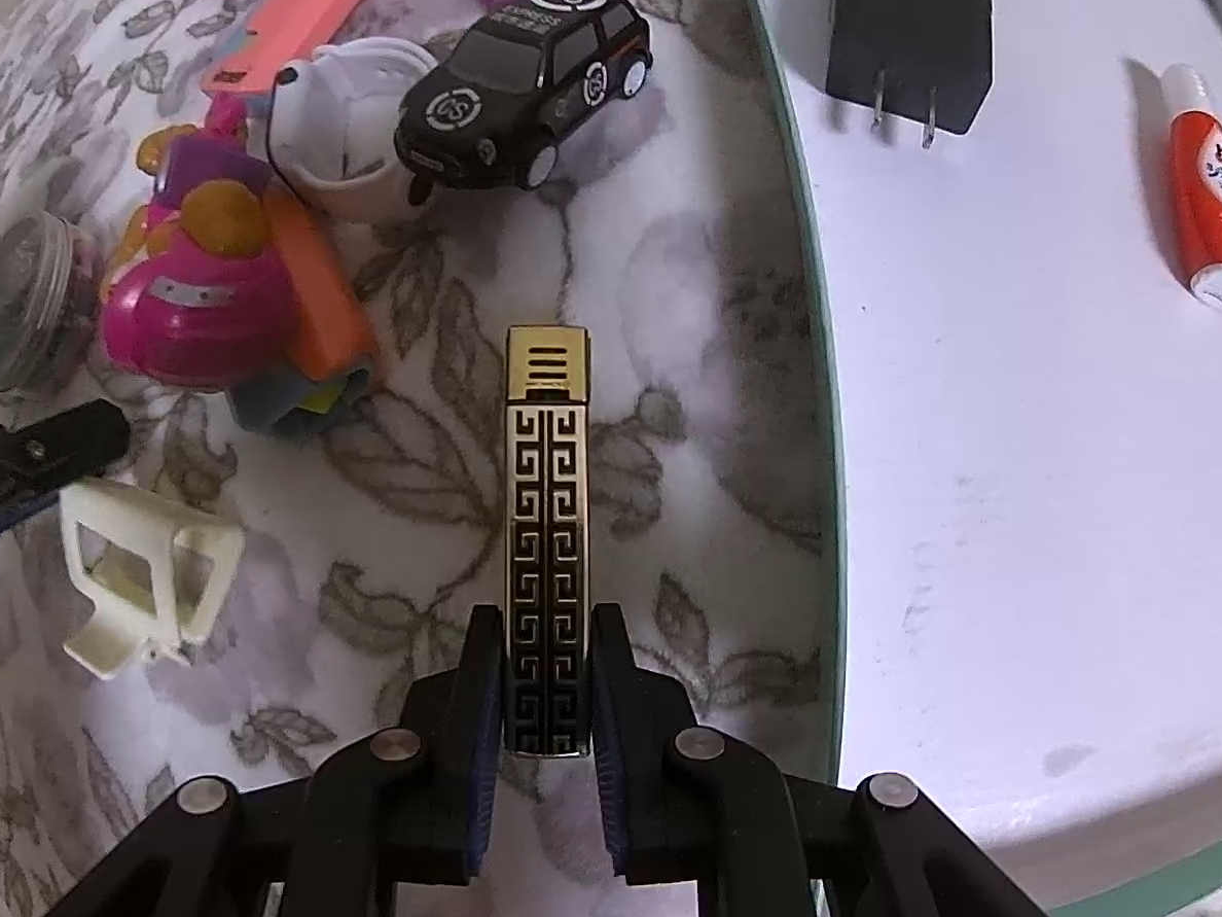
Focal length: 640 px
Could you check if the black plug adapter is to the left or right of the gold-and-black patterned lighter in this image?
right
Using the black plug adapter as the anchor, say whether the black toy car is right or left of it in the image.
left
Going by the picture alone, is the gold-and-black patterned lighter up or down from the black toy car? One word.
down
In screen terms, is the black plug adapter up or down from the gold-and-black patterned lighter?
up
